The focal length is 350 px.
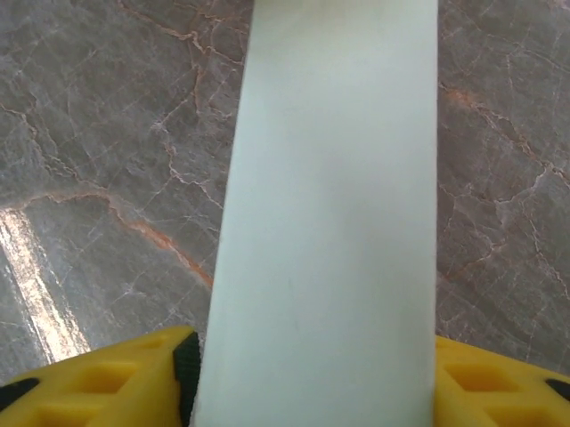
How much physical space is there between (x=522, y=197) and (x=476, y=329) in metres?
0.076

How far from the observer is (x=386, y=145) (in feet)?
0.224

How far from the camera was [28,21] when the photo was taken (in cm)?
17.3

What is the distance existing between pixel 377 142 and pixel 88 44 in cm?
17.4

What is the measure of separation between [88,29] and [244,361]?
7.50 inches

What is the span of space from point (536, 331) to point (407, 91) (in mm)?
166

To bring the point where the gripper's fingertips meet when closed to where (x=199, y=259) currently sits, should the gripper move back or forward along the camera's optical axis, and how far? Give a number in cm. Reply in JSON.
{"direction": "forward", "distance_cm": 6.6}

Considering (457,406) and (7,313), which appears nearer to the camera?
(457,406)

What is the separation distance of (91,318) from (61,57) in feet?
0.419

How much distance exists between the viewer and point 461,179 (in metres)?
0.185

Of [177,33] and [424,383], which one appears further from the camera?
[177,33]

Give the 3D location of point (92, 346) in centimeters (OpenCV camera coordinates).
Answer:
(-8.3, 5.8, 14.7)

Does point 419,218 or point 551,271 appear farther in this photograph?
point 551,271

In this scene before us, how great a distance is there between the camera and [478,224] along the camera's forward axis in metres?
0.181

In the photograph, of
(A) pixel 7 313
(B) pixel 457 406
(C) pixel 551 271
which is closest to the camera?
(B) pixel 457 406

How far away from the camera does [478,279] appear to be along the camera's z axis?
175 mm

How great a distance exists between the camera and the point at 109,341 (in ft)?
0.485

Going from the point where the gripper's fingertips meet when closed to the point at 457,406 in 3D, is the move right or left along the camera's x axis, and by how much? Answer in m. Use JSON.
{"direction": "right", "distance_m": 0.027}

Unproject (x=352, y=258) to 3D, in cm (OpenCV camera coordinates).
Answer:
(1.2, 0.9, 6.3)

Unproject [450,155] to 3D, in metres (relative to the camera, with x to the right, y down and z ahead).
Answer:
(0.087, -0.030, 0.187)

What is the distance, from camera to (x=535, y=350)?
17.1cm

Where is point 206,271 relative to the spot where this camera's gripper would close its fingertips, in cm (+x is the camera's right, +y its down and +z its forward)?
(-3.8, -0.7, 6.6)

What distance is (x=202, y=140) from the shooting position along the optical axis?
0.562ft

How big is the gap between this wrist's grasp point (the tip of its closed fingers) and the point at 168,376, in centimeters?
3.3

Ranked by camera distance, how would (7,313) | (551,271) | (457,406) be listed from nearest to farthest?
(457,406) < (7,313) < (551,271)

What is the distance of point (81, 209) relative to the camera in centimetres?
15.8

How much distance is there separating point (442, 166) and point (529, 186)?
0.051 metres
